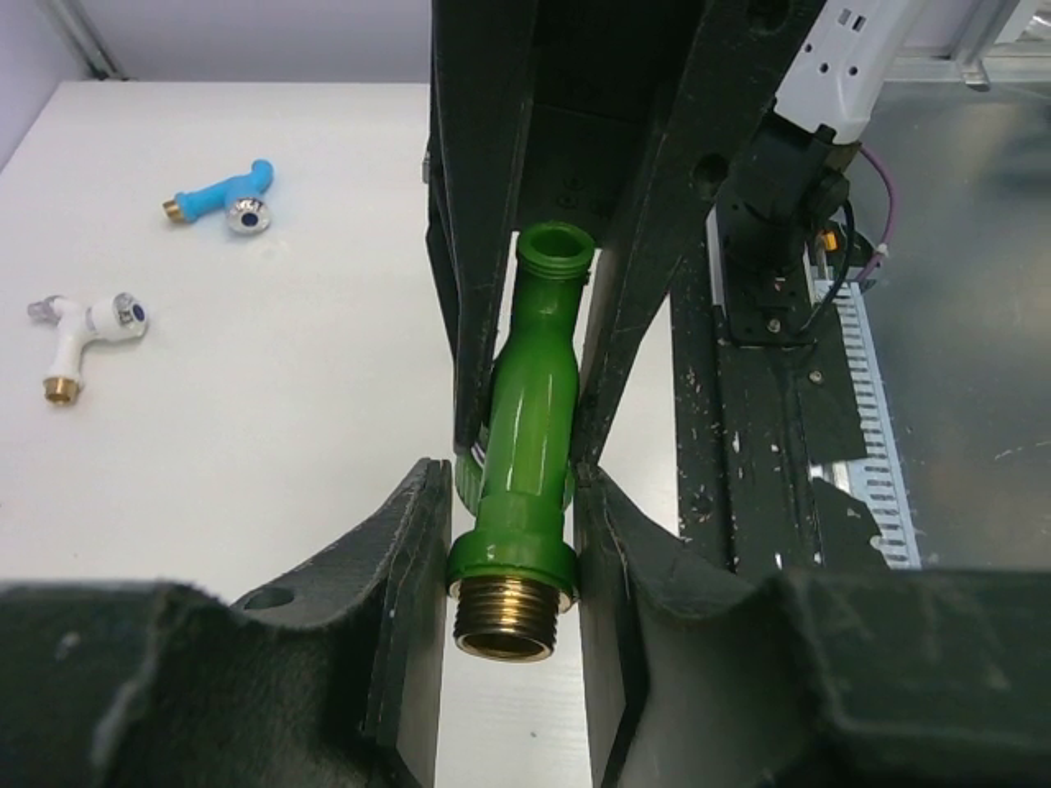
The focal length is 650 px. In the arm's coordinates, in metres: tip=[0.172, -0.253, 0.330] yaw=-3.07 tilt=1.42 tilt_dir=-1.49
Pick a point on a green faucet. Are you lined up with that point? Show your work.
Green faucet: pixel (529, 444)
Spot straight below the gripper: (512, 476)
Error right in the image ≈ 0.004 m
Error up in the image ≈ 0.002 m
Image right, in the arm's axes = (cos(yaw), sin(yaw)) = (cos(-3.07), sin(-3.07)) = (-0.997, -0.072)
Image up, in the arm's axes = (-sin(yaw), cos(yaw)) = (0.072, -0.997)
Move = error right × image right + error up × image up = 0.004 × (-0.997, -0.072) + 0.002 × (0.072, -0.997) = (-0.004, -0.002) m
New position = tip + move = (0.172, -0.253) + (-0.004, -0.002) = (0.168, -0.255) m
Length of the move = √((-0.004)² + (-0.002)²) = 0.004 m
Lined up (within 0.02 m)? 0.004 < 0.02, so yes
